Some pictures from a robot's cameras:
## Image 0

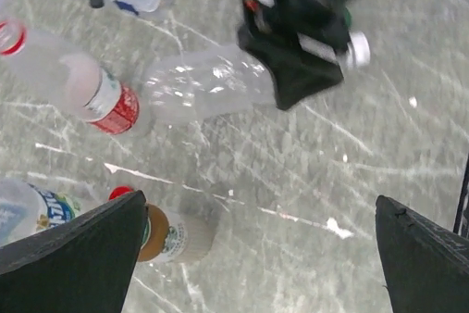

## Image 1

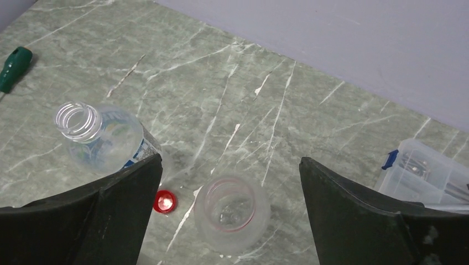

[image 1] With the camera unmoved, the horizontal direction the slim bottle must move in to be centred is right.
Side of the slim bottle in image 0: left.
